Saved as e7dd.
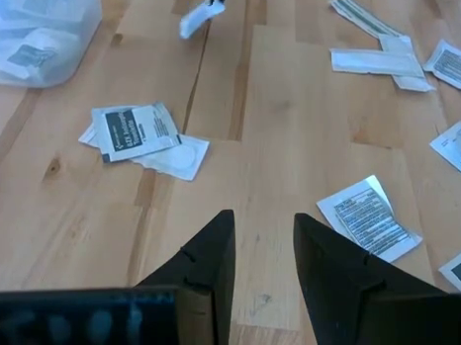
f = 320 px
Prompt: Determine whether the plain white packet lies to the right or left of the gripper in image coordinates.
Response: right

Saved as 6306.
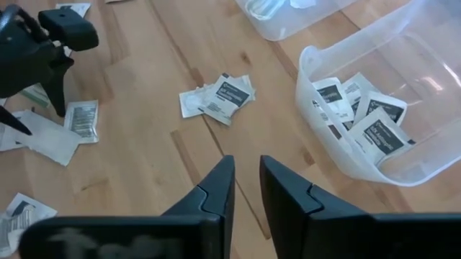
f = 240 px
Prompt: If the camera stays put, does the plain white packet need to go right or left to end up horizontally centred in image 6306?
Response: right

